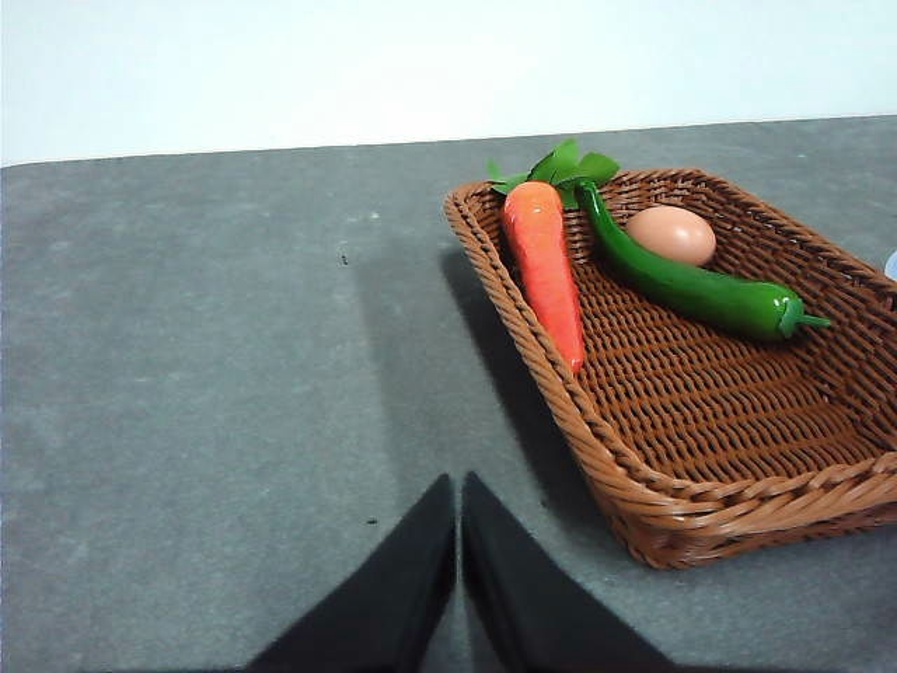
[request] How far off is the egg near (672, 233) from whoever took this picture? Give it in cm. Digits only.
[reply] 40.7
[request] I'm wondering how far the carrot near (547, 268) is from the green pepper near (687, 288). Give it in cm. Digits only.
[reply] 8.5
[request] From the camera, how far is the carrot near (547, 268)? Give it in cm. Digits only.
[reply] 35.9
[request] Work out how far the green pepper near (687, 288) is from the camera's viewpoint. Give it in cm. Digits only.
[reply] 37.2
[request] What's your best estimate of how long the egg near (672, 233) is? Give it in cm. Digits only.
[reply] 5.6
